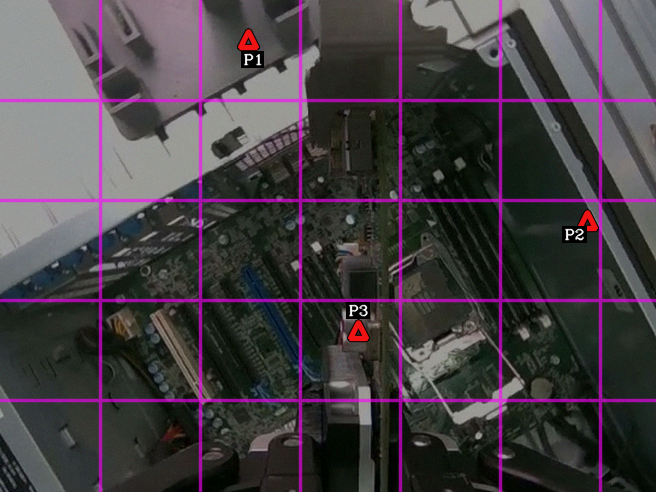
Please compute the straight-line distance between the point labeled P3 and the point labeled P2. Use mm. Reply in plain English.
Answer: My estimate is 185 mm.
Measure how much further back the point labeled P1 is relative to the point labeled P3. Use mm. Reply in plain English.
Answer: Estimated 272 mm.
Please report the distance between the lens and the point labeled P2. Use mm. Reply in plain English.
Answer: I'd say 260 mm.
